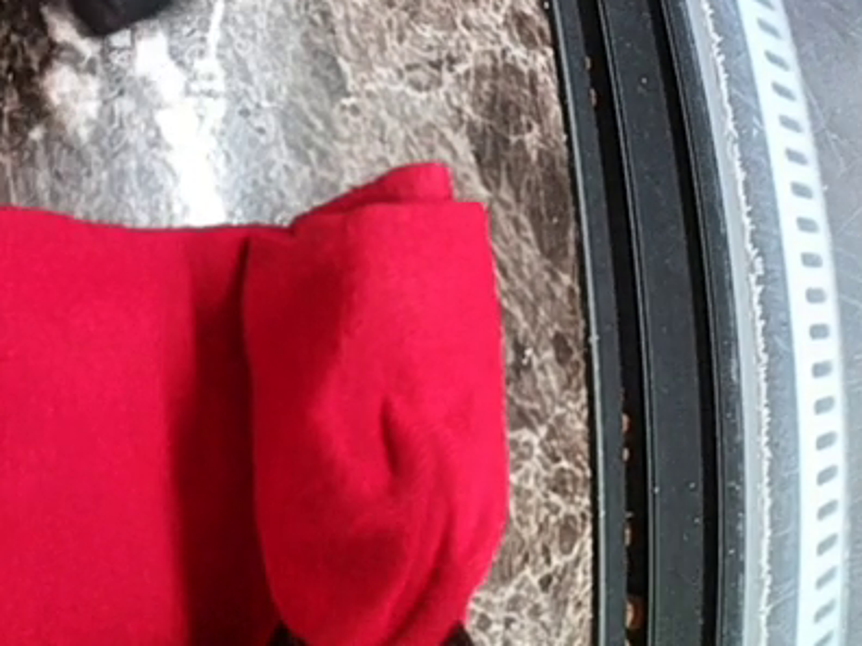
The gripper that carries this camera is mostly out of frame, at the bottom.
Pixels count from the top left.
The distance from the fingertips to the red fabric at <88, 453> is 1.7 inches.
